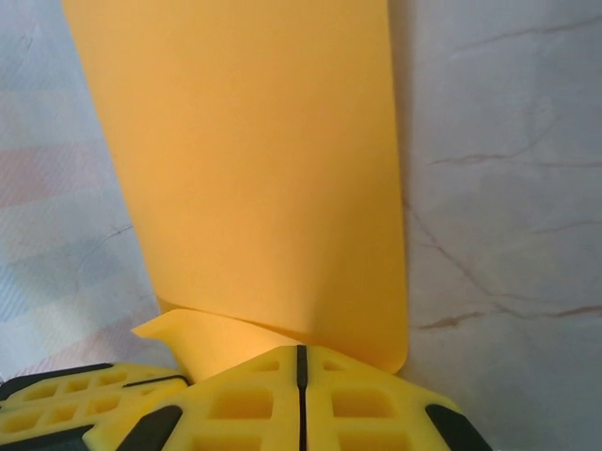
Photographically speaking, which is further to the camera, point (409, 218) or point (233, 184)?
point (233, 184)

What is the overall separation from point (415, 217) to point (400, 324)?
0.02m

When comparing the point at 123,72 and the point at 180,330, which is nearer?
the point at 123,72

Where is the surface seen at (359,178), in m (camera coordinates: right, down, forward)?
(0.012, -0.009, 0.070)

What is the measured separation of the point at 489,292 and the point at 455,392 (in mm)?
25

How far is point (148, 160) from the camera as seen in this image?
11.0 centimetres

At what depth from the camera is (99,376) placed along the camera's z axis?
14.5cm

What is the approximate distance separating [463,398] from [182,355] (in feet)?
0.33

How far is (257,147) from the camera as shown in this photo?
83mm

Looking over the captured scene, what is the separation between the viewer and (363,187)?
0.232 ft

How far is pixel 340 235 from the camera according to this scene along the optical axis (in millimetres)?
77

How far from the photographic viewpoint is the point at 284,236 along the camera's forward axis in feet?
0.28

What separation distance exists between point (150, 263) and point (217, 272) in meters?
0.04

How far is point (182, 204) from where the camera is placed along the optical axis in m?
0.11

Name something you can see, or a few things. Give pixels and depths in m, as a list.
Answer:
- sheet [254,169]: 0.086 m

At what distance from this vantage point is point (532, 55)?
0.165 feet

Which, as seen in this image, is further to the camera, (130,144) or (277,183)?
(130,144)

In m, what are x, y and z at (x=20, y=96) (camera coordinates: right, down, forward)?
(-0.124, -0.059, 0.165)
